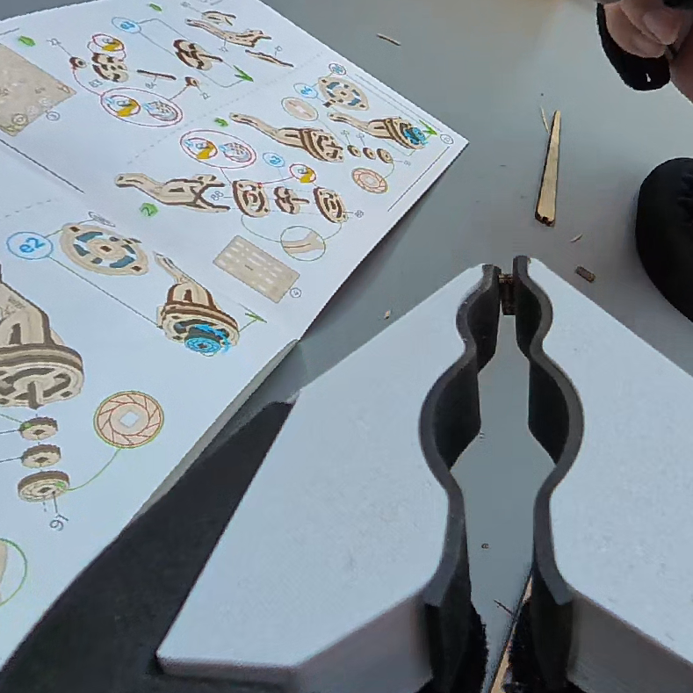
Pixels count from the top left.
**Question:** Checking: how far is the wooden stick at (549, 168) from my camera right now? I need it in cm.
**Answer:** 33.4 cm.

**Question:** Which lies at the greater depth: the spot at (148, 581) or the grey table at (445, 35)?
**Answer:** The grey table at (445, 35).

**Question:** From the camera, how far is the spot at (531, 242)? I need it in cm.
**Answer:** 30.0 cm.

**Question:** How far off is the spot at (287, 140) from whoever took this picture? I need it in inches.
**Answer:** 11.1 in.

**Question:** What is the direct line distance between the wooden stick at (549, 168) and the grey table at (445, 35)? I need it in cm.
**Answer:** 10.3 cm.

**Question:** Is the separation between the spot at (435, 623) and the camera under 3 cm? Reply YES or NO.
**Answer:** NO.

